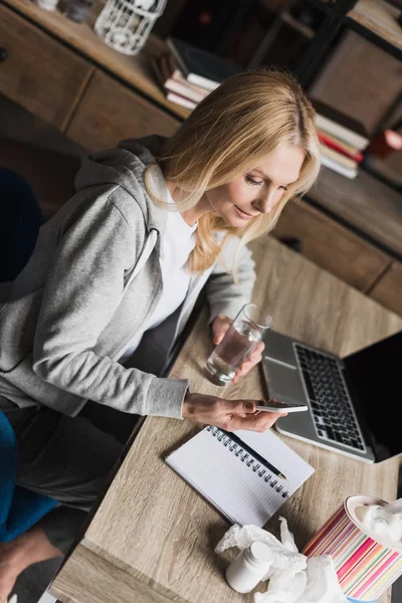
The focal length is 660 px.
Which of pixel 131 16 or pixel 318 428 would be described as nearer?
pixel 318 428

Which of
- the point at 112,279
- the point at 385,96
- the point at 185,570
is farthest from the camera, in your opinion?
the point at 385,96

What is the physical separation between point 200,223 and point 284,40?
4.25ft

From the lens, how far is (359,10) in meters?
2.00

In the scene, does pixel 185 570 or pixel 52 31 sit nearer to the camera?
pixel 185 570

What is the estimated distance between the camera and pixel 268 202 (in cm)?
132

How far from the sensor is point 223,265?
160 centimetres

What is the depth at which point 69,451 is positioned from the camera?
1.39m

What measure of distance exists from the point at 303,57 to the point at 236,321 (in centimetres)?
112

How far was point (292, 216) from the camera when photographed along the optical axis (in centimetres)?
223

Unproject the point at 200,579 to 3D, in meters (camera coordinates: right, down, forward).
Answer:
(0.00, 0.41, 0.99)

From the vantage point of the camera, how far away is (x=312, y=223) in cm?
223

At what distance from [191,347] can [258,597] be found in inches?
23.6

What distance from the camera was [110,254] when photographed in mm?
1177

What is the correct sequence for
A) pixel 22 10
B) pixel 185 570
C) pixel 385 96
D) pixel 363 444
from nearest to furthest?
pixel 185 570 < pixel 363 444 < pixel 22 10 < pixel 385 96

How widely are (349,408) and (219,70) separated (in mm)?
1253

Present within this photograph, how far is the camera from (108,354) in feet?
4.52

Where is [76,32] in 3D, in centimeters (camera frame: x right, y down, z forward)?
(-40, -86, 212)

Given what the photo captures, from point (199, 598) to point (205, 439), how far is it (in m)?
0.31

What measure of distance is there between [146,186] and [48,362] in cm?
37

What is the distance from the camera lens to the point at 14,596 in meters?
1.63

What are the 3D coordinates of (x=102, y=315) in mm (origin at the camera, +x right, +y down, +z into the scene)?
(-179, 25, 1200)

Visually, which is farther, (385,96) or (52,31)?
(385,96)
